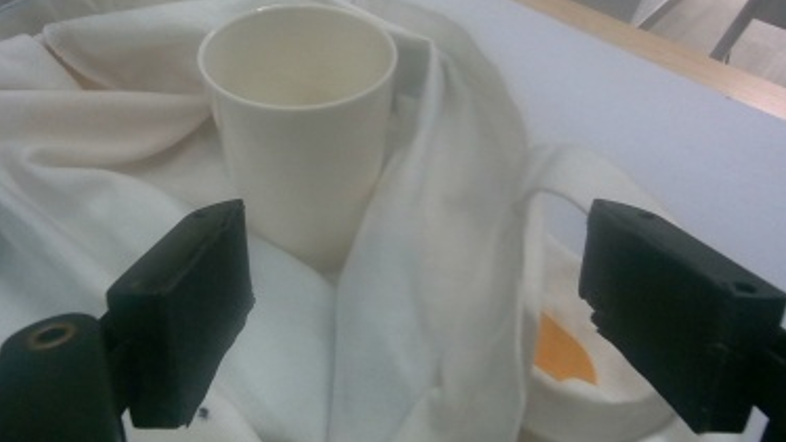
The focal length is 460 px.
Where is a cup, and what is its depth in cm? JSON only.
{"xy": [321, 164], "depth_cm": 16.5}
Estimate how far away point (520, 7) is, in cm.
43.1
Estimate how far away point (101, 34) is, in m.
0.210
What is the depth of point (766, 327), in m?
0.063
